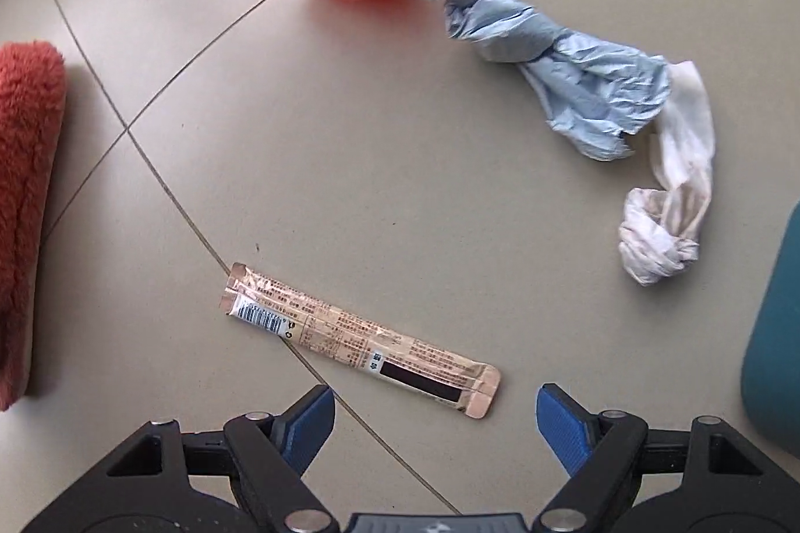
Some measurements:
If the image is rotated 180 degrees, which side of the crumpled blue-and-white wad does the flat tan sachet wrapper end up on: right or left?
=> right
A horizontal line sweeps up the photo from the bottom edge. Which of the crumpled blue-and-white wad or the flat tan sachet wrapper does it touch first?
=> the flat tan sachet wrapper
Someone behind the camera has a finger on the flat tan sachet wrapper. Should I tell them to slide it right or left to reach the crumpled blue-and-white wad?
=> right
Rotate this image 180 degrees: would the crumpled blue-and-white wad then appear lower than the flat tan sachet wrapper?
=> yes
